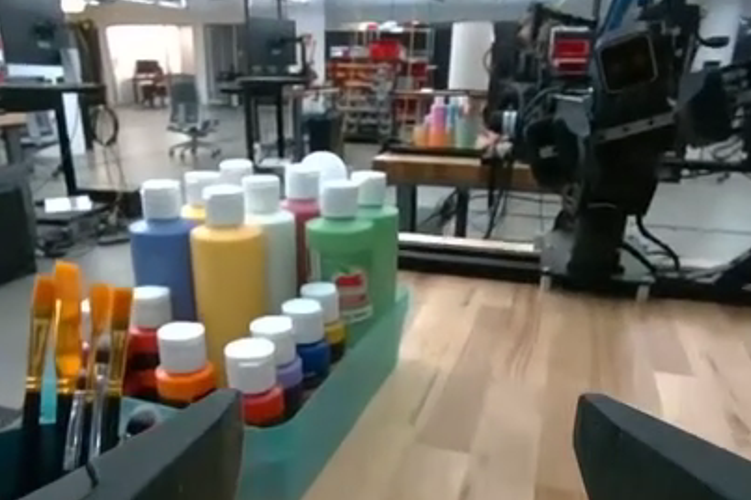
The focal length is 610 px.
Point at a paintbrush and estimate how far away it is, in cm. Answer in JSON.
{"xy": [66, 314], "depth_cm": 24.1}
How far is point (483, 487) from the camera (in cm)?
34.2
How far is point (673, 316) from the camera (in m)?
0.560
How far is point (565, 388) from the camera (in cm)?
44.0
